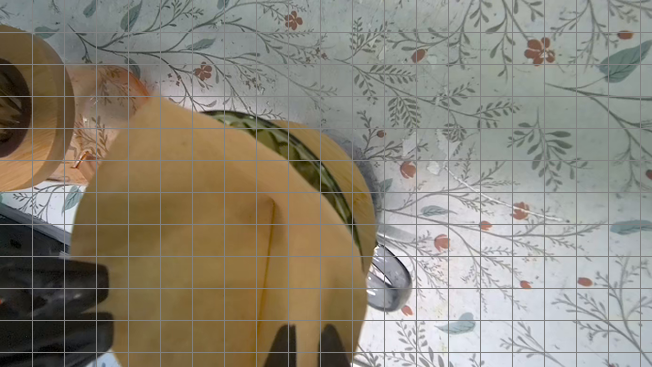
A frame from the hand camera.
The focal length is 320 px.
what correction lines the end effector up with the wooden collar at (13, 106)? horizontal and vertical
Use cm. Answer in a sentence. In its own frame, the gripper should go toward the wooden collar at (13, 106) by 17.7 centimetres to the left and 2.9 centimetres up.
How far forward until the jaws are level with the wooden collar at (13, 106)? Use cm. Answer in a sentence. The wooden collar at (13, 106) lies ahead of the gripper tips, along the gripper axis, by 12.7 centimetres.
